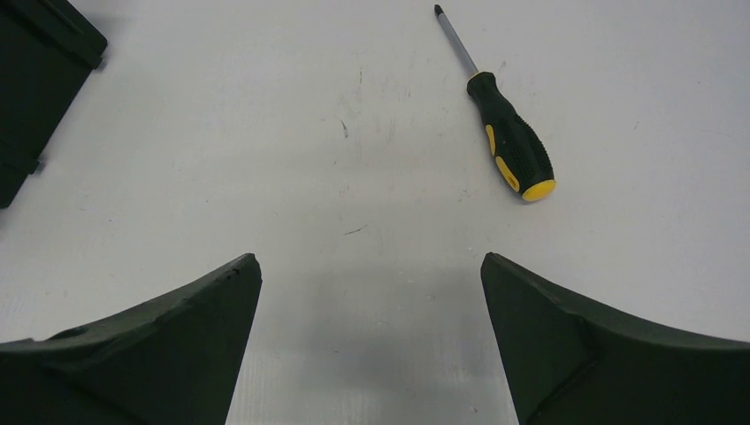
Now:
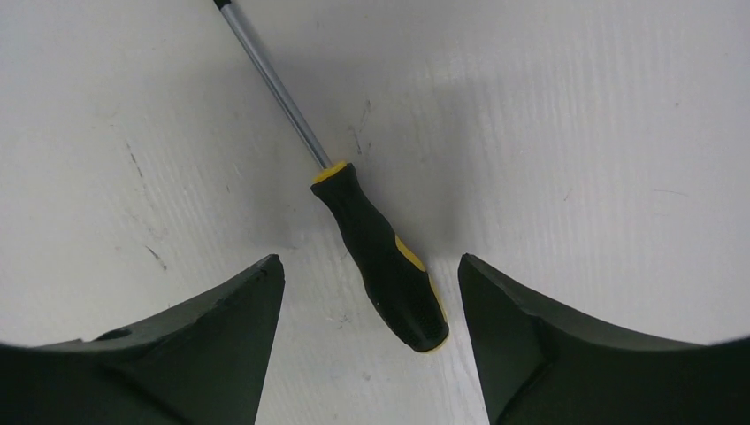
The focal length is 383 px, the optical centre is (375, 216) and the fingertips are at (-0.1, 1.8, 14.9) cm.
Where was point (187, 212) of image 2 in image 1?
[377, 104]
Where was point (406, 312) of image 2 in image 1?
[525, 147]
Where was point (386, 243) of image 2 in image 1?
[507, 116]
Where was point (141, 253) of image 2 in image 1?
[336, 124]
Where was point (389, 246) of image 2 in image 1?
[509, 117]
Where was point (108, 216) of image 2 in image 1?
[328, 101]
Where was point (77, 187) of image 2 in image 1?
[319, 84]
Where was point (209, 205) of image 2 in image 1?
[393, 102]
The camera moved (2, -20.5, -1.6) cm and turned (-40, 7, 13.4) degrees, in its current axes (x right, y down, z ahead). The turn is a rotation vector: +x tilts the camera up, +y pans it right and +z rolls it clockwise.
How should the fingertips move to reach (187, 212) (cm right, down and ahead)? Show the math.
Same point in image 1: (377, 104)
Lens distortion: small
With the camera's turn undone = (377, 104) rotated by (40, -7, -13.4) degrees = (218, -347)
Disparity in y = -347 - 212 = -559 px
Pixels from centre = -347 - 216 = -563 px
Depth = (focal length * move down - pixels from centre * move ahead) / disparity = (383 * (-20.5) - (-563) * (-1.6)) / (-559) = (-7851.5 - 900.8) / (-559) = -8752.3 / (-559) = 15.7 cm
Right of the camera = (x - centre x) * depth / focal length = (187 - 375) * 15.7 / 383 = -7.7 cm
Down from the camera = (y - centre y) * depth / focal length = (212 - 216) * 15.7 / 383 = -0.2 cm
Offset = (right, down, depth) - fingertips = (-7.7, -0.2, 15.7) - (-0.1, 1.8, 14.9) = (-7.6, -2.0, 0.8) cm
If I closed now, would that point be between the fingertips? no
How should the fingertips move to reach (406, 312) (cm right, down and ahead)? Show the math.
Same point in image 1: (525, 147)
Lens distortion: small
With the camera's turn undone = (525, 147) rotated by (40, -7, -13.4) degrees = (468, -282)
Disparity in y = -282 - 312 = -594 px
Pixels from centre = -282 - 216 = -498 px
Depth = (focal length * move down - pixels from centre * move ahead) / disparity = (383 * (-20.5) - (-498) * (-1.6)) / (-594) = (-7851.5 - 796.8) / (-594) = -8648.3 / (-594) = 14.6 cm
Right of the camera = (x - centre x) * depth / focal length = (406 - 375) * 14.6 / 383 = 1.2 cm
Down from the camera = (y - centre y) * depth / focal length = (312 - 216) * 14.6 / 383 = 3.7 cm
Offset = (right, down, depth) - fingertips = (1.2, 3.7, 14.6) - (-0.1, 1.8, 14.9) = (1.3, 1.9, -0.3) cm
If I closed now, would that point be between the fingertips? yes
